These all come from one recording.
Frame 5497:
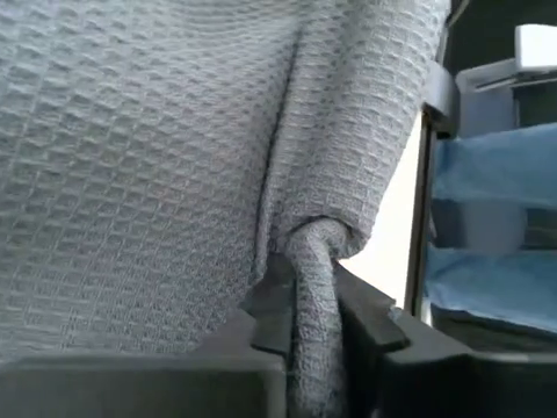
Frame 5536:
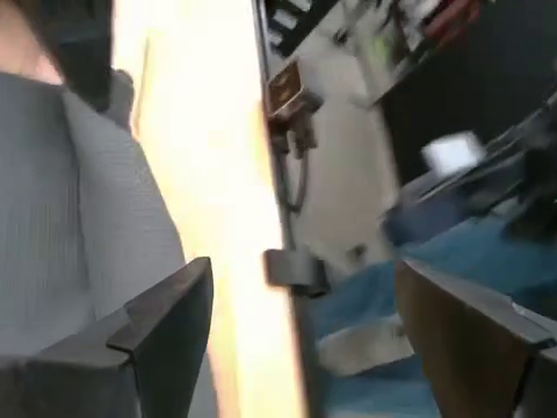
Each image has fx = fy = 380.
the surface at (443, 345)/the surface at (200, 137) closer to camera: surface at (443, 345)
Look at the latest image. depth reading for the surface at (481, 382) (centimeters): 6.9
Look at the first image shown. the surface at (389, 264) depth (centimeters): 20.8
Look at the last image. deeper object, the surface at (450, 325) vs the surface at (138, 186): surface at (138, 186)
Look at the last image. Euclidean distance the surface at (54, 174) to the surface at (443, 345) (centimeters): 22.1
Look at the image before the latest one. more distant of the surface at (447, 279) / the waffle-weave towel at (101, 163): surface at (447, 279)
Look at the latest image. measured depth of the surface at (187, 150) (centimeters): 29.7
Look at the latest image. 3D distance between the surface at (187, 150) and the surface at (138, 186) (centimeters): 7.2
